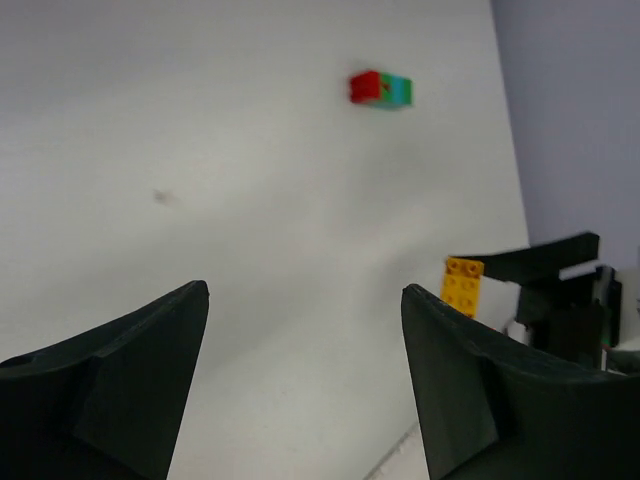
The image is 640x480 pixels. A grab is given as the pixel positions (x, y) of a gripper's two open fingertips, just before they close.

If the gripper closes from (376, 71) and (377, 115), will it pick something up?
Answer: Yes

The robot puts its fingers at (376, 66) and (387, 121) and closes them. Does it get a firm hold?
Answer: Yes

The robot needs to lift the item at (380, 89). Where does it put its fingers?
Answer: [[365, 119], [388, 68]]

